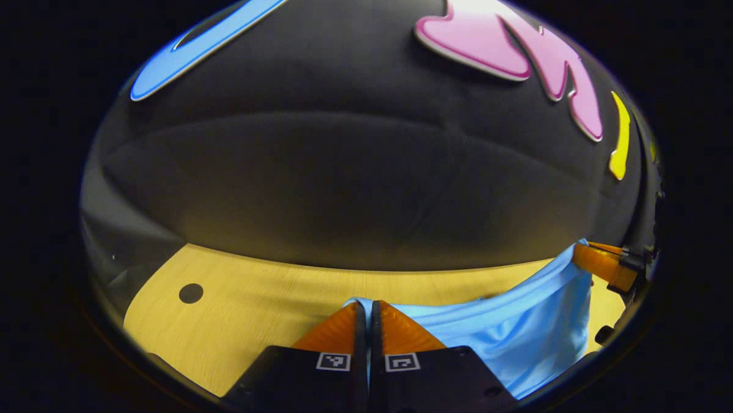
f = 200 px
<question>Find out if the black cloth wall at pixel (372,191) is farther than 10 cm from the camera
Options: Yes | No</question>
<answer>Yes</answer>
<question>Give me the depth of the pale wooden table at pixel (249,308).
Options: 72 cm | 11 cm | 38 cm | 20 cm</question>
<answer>20 cm</answer>
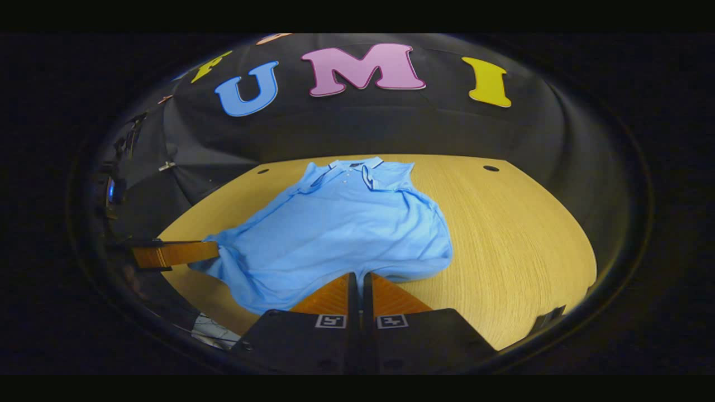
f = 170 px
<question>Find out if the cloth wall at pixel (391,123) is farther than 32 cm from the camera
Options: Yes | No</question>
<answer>Yes</answer>
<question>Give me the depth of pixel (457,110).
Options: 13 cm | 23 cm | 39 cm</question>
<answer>39 cm</answer>
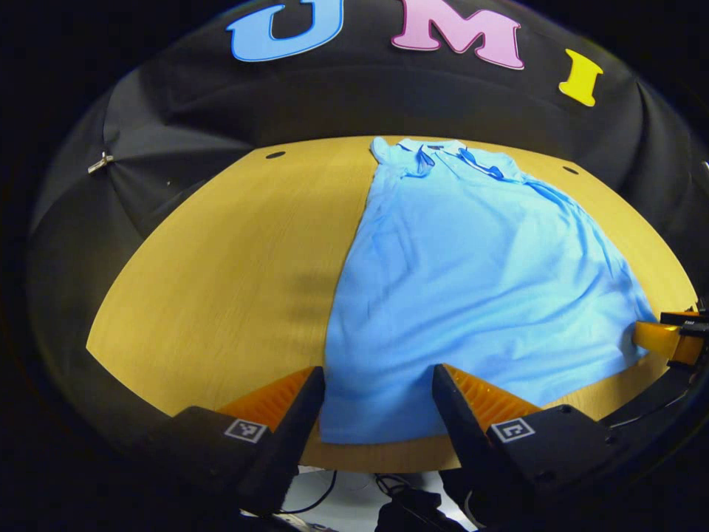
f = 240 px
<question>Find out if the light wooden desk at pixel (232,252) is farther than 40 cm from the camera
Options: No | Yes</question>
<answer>No</answer>
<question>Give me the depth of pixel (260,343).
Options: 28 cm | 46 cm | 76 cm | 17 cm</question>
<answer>17 cm</answer>
